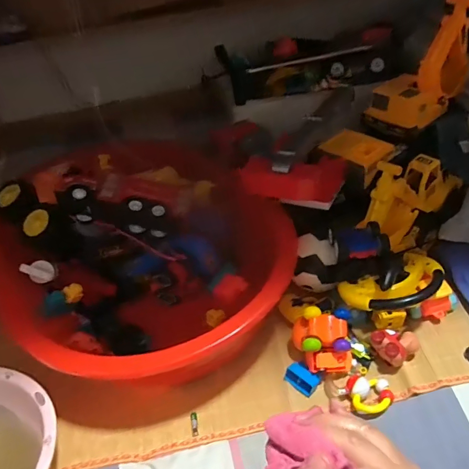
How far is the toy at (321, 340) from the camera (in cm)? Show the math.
Opposite edges: (315, 306), (315, 373)
Actual span: about 12.2 cm
Apparent span = 373 - 306 = 67 px
Focal length: about 410 px
Distance = focal length * actual span / apparent span = 410 * 12.2 / 67 = 74.7 cm
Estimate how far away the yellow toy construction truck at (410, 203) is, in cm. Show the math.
Opposite edges: (436, 159), (380, 232)
Actual span: about 19.6 cm
Apparent span = sqrt((436 - 380)^2 + (232 - 159)^2) = 92 px
Distance = focal length * actual span / apparent span = 410 * 19.6 / 92 = 87.3 cm
